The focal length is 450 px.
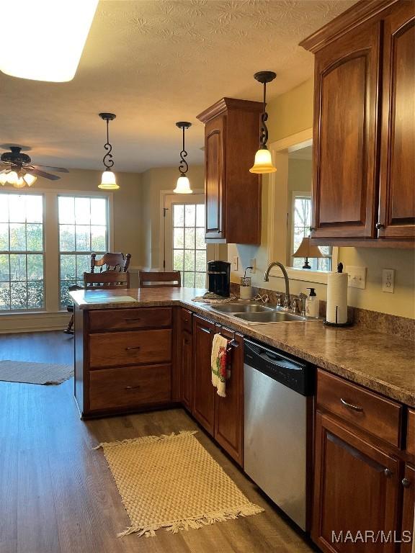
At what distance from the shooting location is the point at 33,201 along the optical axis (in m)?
6.52

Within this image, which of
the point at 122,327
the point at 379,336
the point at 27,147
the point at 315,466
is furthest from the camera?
the point at 27,147

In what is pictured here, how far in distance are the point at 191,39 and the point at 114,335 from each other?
1.98m

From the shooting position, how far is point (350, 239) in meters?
2.06

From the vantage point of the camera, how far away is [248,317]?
2.99 meters

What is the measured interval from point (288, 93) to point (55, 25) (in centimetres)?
244

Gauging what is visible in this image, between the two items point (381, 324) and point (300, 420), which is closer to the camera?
point (300, 420)

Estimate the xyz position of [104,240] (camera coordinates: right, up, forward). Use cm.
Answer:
(-161, 55, 698)

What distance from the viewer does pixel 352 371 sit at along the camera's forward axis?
156 cm

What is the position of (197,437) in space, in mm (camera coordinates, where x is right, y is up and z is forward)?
(-70, -1079, 3010)

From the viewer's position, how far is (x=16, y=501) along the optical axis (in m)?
2.24

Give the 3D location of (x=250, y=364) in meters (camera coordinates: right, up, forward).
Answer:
(0.22, -0.46, 2.32)

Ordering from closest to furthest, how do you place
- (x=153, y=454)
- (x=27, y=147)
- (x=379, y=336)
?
(x=379, y=336) → (x=153, y=454) → (x=27, y=147)

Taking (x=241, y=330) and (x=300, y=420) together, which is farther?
(x=241, y=330)

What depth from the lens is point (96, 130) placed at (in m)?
4.36

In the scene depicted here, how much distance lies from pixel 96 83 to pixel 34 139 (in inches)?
81.5

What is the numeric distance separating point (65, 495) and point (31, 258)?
15.9ft

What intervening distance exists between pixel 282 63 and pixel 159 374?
90.0 inches

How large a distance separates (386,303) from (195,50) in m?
1.72

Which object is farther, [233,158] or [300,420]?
[233,158]

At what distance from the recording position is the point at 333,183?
2.16 m

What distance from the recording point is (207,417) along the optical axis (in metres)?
2.94

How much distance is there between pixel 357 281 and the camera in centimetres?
244
